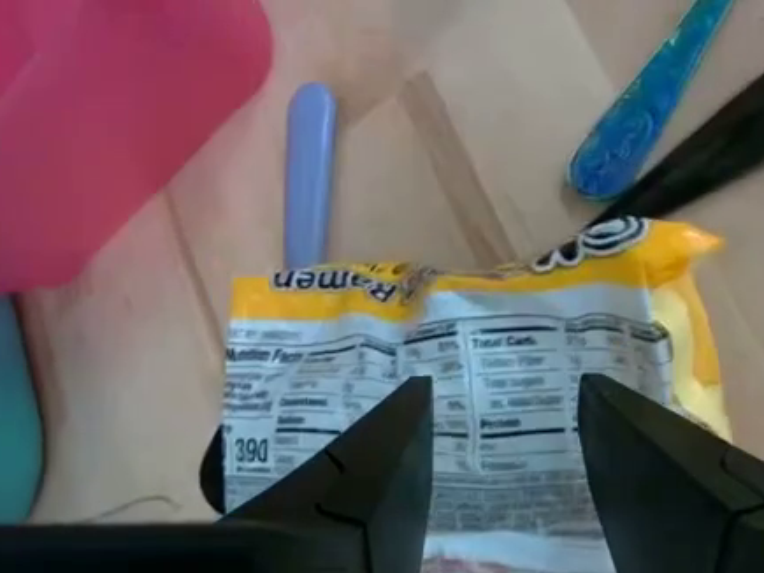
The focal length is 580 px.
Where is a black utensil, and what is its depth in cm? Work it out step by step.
Location: (729, 127)
Edges: (702, 124), (744, 177)
Apparent size = sqrt((744 - 702)^2 + (177 - 124)^2) = 68 px
True size: about 1.7 cm
Depth = focal length * true size / apparent size = 580 * 1.7 / 68 = 14.5 cm
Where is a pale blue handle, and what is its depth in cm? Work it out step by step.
Location: (308, 173)
Edges: (285, 174), (333, 177)
Apparent size = sqrt((333 - 285)^2 + (177 - 174)^2) = 48 px
True size: about 1.7 cm
Depth = focal length * true size / apparent size = 580 * 1.7 / 48 = 20.5 cm
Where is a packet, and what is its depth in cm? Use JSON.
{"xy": [466, 410], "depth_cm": 12.9}
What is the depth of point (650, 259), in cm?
12.3
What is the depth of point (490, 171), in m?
0.18
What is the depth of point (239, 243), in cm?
23.0
